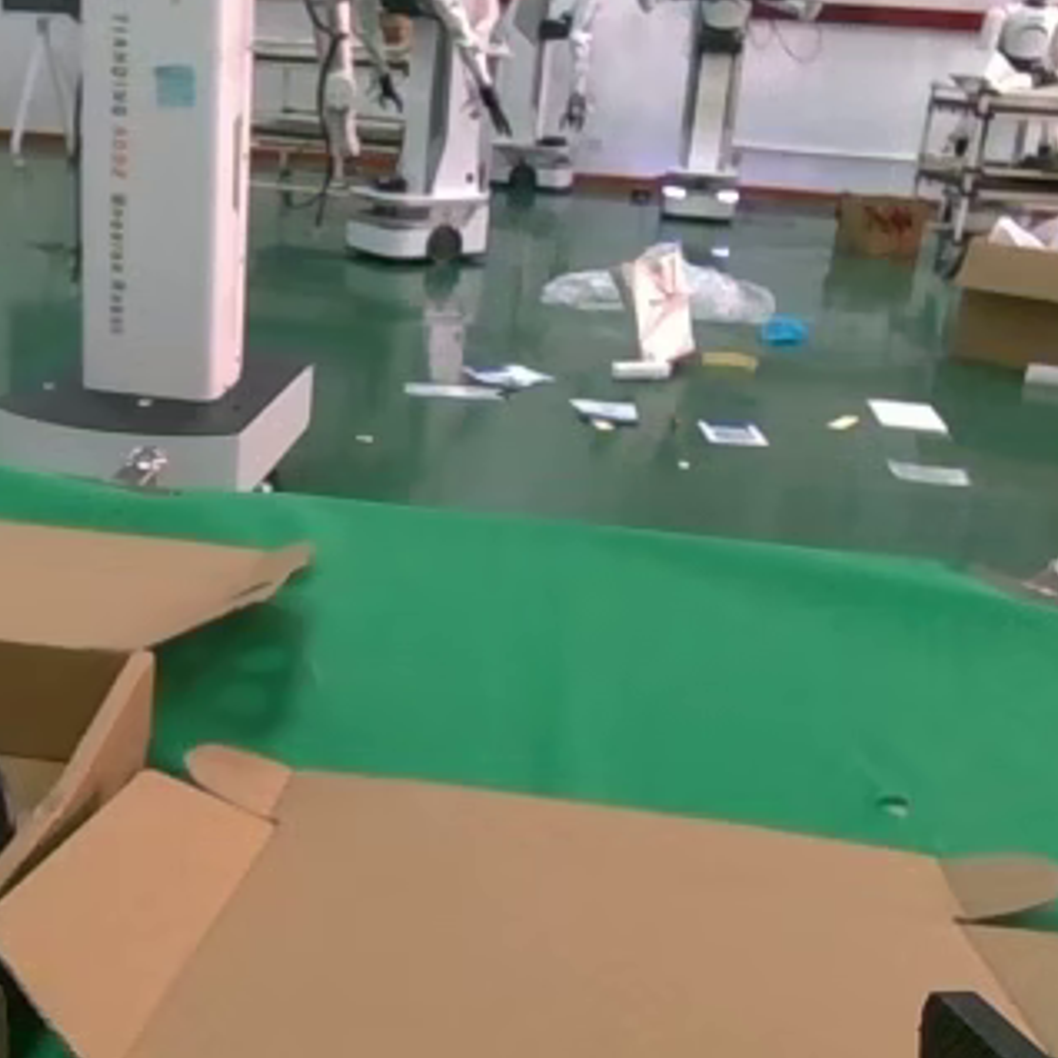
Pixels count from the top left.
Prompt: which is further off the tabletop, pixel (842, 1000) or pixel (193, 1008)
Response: pixel (193, 1008)

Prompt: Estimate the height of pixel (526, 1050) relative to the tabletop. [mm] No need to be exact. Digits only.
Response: 39

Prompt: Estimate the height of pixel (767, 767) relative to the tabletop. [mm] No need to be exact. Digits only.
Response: 0

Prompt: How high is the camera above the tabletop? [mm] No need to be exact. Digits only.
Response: 287

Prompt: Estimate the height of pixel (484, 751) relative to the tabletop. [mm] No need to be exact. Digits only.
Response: 0

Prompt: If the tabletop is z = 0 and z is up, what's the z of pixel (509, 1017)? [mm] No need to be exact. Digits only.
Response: 35

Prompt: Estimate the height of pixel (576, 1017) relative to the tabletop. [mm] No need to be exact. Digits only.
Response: 33

